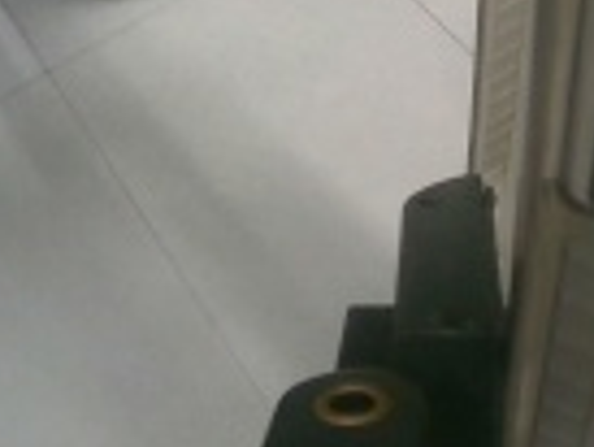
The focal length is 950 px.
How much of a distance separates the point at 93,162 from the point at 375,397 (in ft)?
0.634

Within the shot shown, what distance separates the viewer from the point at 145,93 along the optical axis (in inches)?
10.33

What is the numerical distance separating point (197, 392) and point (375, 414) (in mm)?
146

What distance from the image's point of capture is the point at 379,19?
257mm

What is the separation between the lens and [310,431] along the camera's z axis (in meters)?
0.068

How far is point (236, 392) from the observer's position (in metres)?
0.209

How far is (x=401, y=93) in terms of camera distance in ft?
0.792

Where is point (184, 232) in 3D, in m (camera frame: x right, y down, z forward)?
(-0.026, 0.002, 0.235)

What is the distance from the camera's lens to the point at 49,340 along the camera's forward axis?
228mm

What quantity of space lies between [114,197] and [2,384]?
0.170ft

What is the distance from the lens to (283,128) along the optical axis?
245 mm

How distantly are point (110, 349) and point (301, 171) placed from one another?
0.061 metres

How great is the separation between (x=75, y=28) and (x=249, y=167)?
7.8cm

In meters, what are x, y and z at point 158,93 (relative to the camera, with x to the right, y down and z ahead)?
(-0.036, -0.035, 0.261)

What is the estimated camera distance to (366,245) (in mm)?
220

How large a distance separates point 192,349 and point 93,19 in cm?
11.4

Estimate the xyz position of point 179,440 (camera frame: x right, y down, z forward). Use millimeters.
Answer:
(-24, 46, 207)

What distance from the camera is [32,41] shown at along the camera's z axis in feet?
0.931
